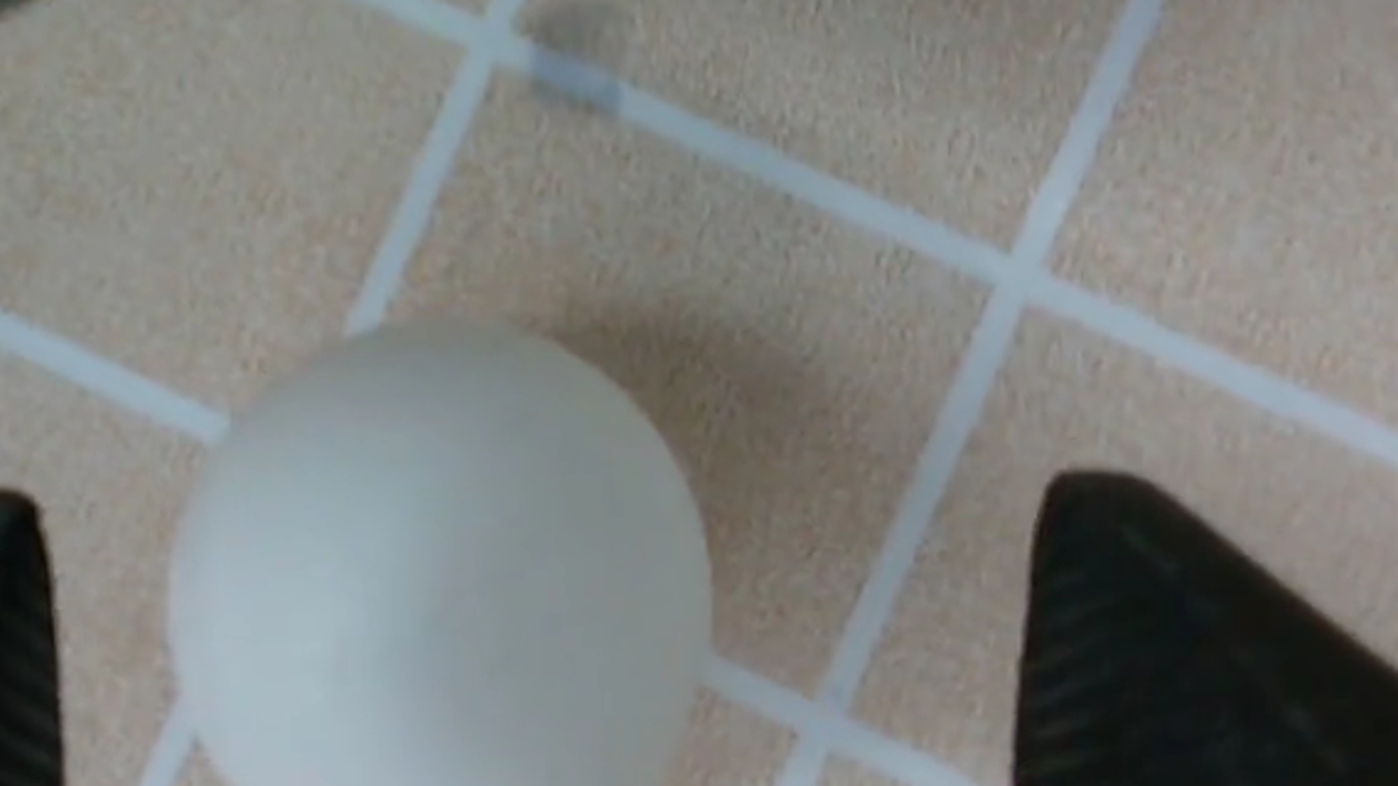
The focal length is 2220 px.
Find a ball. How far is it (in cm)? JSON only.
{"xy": [445, 571], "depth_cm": 14.7}
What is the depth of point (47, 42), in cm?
19.0
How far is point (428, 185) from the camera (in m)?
0.186
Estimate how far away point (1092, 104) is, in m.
0.182
